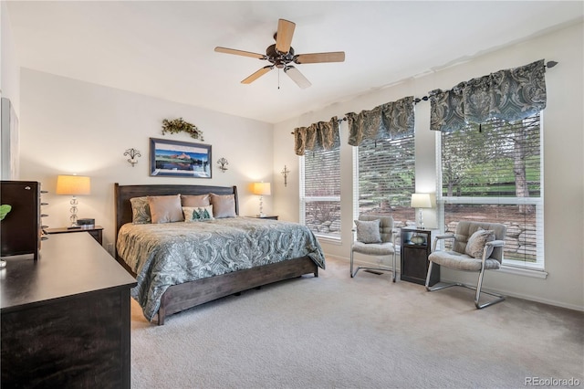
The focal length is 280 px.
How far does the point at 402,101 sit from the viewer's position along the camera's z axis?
4016mm

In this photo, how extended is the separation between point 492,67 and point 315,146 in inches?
112

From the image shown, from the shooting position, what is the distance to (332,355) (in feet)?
6.61

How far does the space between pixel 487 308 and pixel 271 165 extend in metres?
4.66

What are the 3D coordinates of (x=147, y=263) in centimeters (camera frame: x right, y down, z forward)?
(-136, 65, 262)

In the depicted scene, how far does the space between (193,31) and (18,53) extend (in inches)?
88.0

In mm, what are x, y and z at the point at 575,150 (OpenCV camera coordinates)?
(2840, -444, 2795)

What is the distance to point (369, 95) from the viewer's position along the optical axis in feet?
14.9

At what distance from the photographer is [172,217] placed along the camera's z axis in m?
4.22

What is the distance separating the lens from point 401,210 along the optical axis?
166 inches

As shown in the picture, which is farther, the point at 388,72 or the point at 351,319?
the point at 388,72

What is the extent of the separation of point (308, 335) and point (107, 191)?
379cm

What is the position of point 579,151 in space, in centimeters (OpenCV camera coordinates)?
(286, -43, 277)

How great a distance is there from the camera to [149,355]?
2.03m

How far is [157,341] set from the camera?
7.30 feet

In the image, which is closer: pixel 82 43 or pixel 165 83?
pixel 82 43

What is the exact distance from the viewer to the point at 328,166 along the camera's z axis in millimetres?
5301

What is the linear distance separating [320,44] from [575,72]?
2575 millimetres

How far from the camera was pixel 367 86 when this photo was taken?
430 cm

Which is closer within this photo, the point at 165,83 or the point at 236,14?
the point at 236,14

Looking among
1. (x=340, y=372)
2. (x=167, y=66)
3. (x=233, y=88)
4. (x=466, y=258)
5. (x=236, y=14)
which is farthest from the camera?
(x=233, y=88)

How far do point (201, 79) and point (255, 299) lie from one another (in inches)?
120

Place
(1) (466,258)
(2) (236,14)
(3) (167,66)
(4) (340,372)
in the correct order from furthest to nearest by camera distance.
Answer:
1. (3) (167,66)
2. (1) (466,258)
3. (2) (236,14)
4. (4) (340,372)
